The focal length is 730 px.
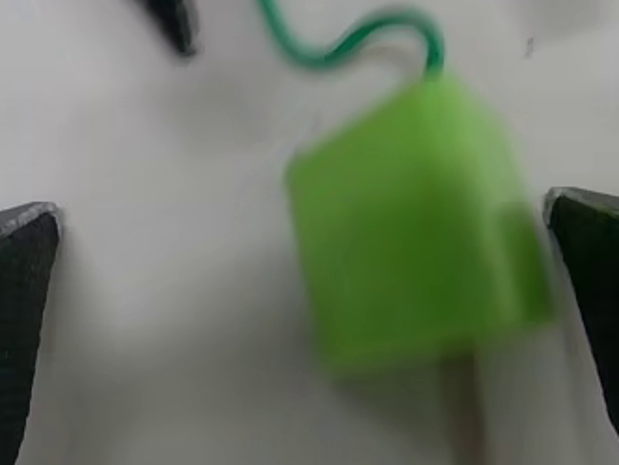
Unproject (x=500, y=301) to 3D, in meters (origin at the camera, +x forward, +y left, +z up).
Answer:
(0.088, -0.022, -0.008)

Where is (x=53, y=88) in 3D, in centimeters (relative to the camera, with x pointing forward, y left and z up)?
(10.7, 3.9, 2.2)

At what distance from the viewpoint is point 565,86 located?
4.34 inches

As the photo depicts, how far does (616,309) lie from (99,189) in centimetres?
6.9

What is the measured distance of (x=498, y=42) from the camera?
111mm

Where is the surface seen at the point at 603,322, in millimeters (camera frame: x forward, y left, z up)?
(89, -34, -10)

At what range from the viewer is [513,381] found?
0.331 ft

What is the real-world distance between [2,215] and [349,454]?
0.182 ft

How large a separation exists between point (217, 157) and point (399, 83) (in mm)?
29

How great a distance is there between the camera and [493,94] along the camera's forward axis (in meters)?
0.11

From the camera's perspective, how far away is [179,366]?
0.10m

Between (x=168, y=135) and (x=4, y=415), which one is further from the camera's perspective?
(x=168, y=135)

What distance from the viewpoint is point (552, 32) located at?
0.366 ft

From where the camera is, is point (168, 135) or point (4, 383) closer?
point (4, 383)

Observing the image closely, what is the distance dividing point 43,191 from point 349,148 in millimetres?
45

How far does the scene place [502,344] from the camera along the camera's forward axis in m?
0.10

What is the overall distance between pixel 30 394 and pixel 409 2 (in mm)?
78

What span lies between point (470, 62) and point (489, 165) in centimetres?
2.0

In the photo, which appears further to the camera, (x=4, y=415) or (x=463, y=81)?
(x=463, y=81)

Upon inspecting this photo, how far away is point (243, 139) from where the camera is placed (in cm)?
10.7

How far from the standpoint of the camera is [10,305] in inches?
3.27
